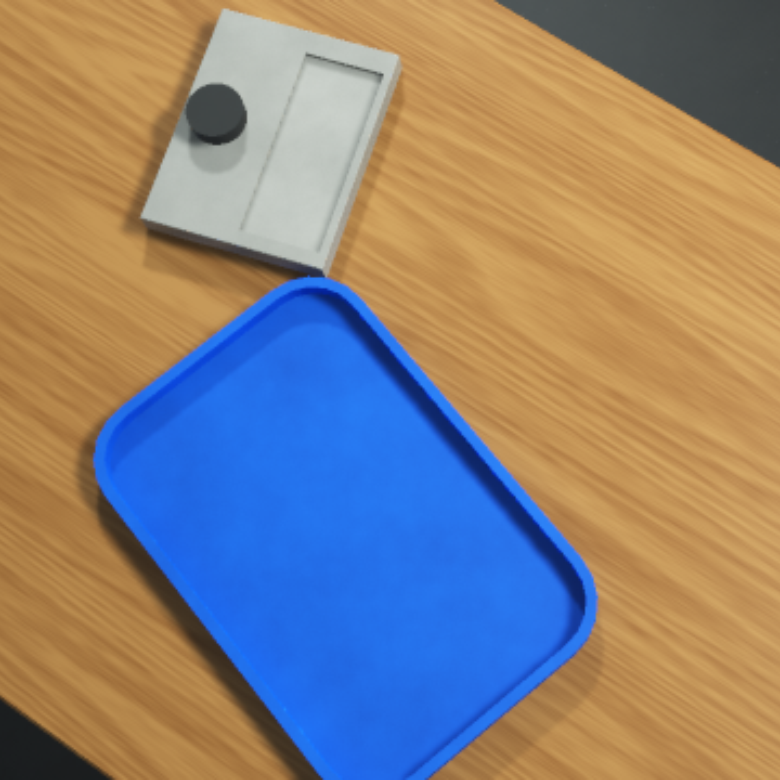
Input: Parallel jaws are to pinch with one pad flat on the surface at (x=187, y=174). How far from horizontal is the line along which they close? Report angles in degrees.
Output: 90
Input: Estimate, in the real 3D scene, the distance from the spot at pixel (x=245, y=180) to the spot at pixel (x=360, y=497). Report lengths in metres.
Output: 0.22
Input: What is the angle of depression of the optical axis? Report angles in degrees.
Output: 73
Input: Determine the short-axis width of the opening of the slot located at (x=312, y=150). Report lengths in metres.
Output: 0.05
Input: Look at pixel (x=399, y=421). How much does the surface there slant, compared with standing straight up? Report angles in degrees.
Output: 90
